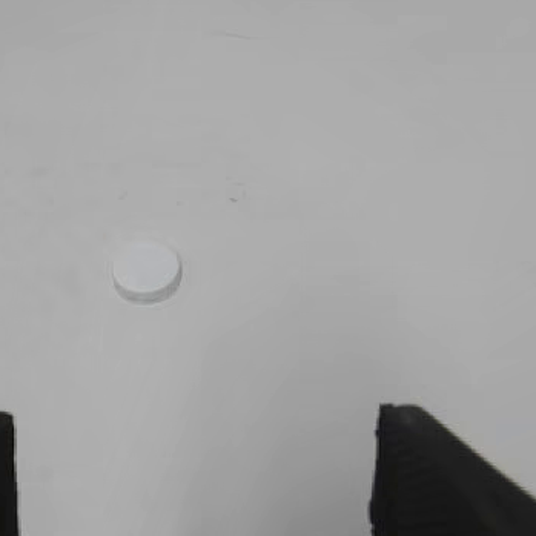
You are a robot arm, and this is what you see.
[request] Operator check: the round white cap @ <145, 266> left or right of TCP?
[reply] left
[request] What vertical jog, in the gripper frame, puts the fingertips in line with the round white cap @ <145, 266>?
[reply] 8.5 cm down
